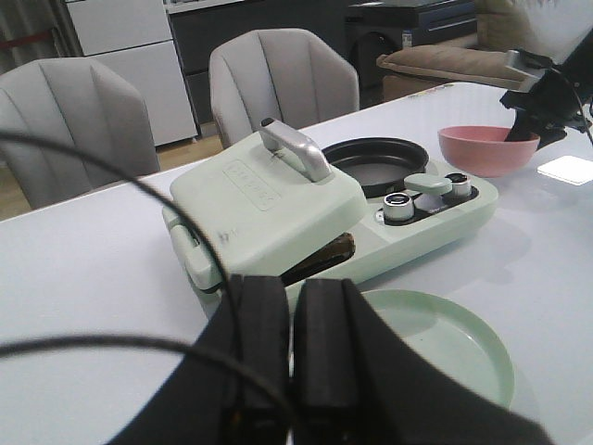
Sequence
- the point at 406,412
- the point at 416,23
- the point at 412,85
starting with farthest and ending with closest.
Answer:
the point at 416,23 → the point at 412,85 → the point at 406,412

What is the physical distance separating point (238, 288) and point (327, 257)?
35.9cm

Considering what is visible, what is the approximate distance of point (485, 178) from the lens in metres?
0.694

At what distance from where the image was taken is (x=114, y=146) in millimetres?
1674

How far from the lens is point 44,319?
548mm

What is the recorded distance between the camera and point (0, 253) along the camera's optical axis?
0.709 metres

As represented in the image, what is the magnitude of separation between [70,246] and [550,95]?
712mm

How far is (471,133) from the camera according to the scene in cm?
70.0

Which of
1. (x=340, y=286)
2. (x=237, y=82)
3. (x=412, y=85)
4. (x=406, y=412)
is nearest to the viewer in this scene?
(x=406, y=412)

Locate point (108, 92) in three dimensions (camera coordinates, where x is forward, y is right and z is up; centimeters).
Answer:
(160.8, -66.2, 38.5)

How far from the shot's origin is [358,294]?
0.102m

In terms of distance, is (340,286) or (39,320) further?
(39,320)

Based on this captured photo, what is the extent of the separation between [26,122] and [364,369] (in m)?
1.707

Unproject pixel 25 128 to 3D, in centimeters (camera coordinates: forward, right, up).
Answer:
(149.1, -88.4, 23.9)

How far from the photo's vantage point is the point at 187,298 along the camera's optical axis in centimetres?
54.0

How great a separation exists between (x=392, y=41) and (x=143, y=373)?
6.895ft

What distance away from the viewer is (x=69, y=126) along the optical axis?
1.615 metres

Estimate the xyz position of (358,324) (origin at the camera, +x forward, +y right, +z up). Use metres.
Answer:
(0.090, 0.012, -0.024)

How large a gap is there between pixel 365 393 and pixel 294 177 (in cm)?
42.2

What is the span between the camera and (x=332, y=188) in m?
0.451

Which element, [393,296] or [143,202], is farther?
[143,202]

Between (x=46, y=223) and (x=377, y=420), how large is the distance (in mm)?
834

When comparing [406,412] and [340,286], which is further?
[340,286]
